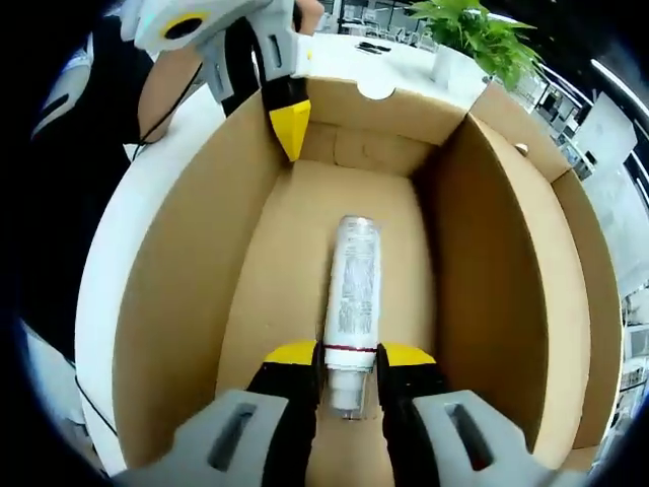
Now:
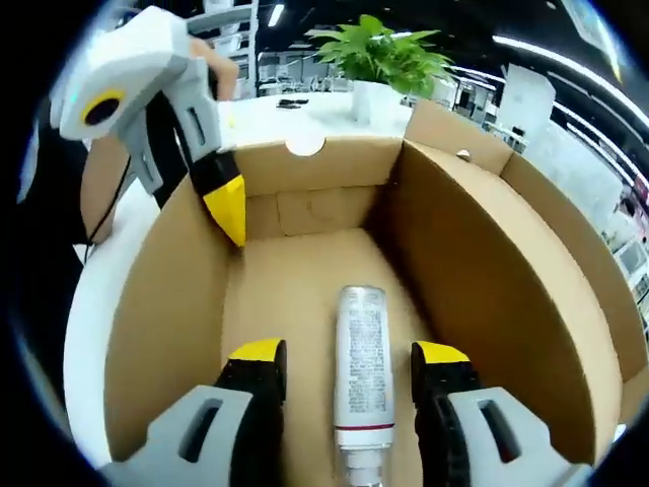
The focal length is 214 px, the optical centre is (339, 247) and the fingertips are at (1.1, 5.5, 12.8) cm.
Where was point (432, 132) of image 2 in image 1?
[498, 115]
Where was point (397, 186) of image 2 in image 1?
[449, 151]
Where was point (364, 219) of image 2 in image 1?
[412, 171]
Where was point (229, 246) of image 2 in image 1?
[283, 159]
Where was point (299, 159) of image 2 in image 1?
[366, 100]
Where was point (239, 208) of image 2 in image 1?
[300, 129]
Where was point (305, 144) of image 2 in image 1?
[375, 88]
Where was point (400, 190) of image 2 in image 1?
[451, 156]
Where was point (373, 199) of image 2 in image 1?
[425, 156]
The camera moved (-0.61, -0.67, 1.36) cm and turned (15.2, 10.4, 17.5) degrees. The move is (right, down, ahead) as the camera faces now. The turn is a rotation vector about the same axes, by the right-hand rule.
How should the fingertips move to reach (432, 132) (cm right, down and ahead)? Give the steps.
In image 1: (498, 115)
Lens distortion: too large to triangulate
Depth ≈ 15.3 cm
Right of the camera ≈ 8.1 cm
Down from the camera ≈ -9.9 cm
Offset = (right, down, depth) - fingertips = (8.1, -9.9, 15.3) - (1.1, 5.5, 12.8) = (7.0, -15.4, 2.5) cm
Is that point where the fingertips would close? no
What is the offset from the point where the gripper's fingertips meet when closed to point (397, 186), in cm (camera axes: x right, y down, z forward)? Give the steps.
In image 1: (449, 151)
Lens distortion: too large to triangulate
Depth ≈ 17.7 cm
Right of the camera ≈ 5.0 cm
Down from the camera ≈ -5.3 cm
Offset = (right, down, depth) - fingertips = (5.0, -5.3, 17.7) - (1.1, 5.5, 12.8) = (3.9, -10.8, 4.9) cm
Is that point where the fingertips would close? no
